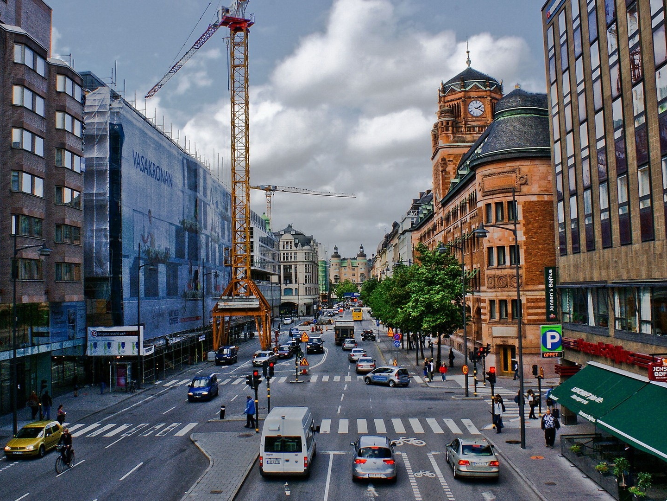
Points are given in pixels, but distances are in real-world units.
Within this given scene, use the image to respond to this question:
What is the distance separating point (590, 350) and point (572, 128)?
1095 cm

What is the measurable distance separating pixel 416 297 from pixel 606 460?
31922 mm

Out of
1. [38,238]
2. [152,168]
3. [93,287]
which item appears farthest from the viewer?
[152,168]

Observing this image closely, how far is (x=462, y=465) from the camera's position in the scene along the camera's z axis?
840 inches

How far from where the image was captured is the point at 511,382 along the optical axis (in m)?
47.7

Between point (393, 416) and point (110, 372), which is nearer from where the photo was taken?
point (393, 416)

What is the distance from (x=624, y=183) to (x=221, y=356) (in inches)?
1810

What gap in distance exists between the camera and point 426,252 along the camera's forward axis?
2222 inches

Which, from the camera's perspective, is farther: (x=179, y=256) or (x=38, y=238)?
(x=179, y=256)

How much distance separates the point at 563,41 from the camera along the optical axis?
31.4 m

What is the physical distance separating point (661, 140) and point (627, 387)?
365 inches

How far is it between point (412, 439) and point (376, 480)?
290 inches

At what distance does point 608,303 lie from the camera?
27.3 m

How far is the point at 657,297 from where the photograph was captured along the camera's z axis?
76.0ft

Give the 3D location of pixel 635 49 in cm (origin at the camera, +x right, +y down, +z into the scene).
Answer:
(1162, -774, 2380)

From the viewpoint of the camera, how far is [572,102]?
30.5m

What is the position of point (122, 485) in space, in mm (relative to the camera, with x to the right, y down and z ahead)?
(-7508, 8352, 20603)

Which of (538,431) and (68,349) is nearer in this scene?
(538,431)

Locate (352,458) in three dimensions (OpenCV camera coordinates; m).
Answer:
(0.73, 8.12, 23.29)

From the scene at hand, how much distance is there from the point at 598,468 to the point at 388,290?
4722 centimetres

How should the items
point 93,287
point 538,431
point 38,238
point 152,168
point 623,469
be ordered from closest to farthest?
point 623,469
point 538,431
point 38,238
point 93,287
point 152,168

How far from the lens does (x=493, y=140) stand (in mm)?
51554

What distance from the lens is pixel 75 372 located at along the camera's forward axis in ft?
150
